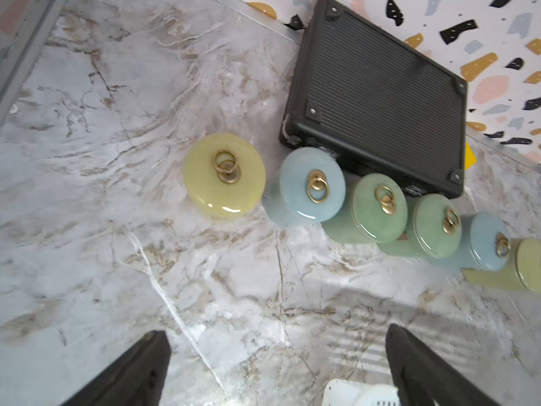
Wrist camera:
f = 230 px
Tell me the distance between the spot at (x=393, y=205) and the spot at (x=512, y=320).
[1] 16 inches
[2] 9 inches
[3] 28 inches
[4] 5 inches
1
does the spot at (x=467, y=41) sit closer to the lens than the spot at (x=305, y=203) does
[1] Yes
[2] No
2
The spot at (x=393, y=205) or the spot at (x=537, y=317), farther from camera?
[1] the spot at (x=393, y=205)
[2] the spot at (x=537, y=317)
2
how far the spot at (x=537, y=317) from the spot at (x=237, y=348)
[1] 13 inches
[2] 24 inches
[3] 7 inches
2
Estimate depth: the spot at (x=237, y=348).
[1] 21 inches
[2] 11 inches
2
